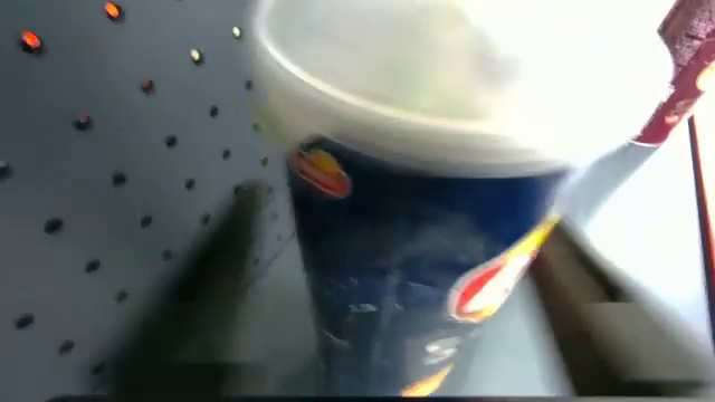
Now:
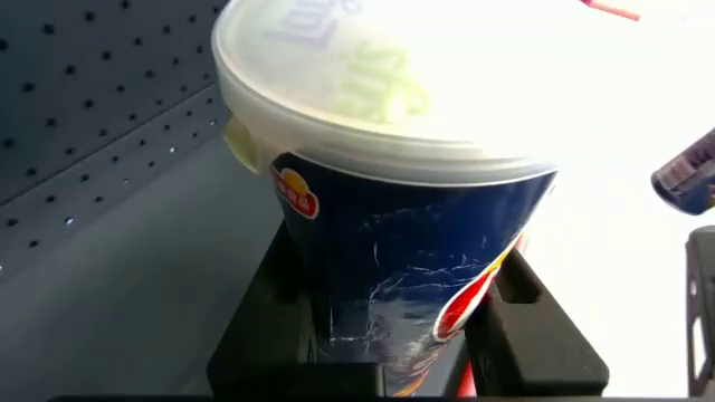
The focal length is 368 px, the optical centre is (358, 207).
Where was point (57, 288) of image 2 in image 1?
out of view
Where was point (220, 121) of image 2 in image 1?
hidden
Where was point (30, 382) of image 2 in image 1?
out of view
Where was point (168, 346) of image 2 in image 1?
out of view
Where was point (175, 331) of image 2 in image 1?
out of view
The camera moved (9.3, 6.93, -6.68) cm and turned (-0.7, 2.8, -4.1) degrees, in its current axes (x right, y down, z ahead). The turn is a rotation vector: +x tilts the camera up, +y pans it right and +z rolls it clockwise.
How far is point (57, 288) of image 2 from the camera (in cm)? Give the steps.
Match in image 1: out of view, so can't triangulate
Estimated depth ≈ 25.3 cm
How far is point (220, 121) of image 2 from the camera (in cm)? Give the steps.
Match in image 1: hidden, so can't triangulate
Estimated depth ≈ 36.2 cm
